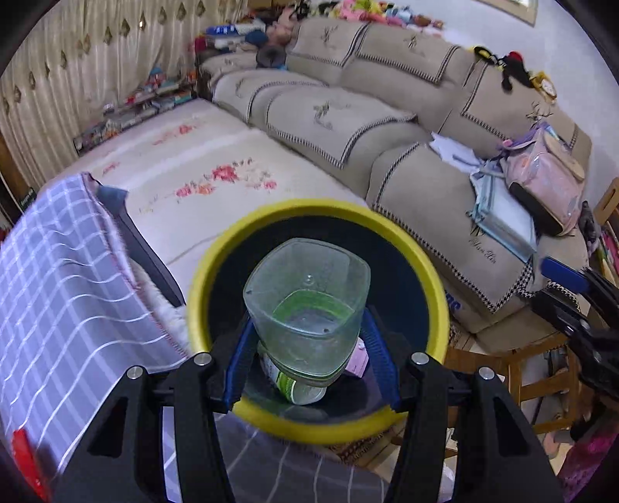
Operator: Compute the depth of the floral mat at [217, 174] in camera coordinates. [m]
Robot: Roughly 1.002 m from the viewpoint.
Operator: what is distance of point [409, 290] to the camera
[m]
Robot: Somewhere near 0.237 m.
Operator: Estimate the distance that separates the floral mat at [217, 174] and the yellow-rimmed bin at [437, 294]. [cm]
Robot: 104.9 cm
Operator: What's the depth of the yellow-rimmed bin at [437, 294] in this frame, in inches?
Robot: Somewhere near 7.9 in.
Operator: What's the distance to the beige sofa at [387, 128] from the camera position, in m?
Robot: Roughly 0.812 m from the viewpoint.
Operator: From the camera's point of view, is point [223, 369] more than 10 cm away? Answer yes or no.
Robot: no
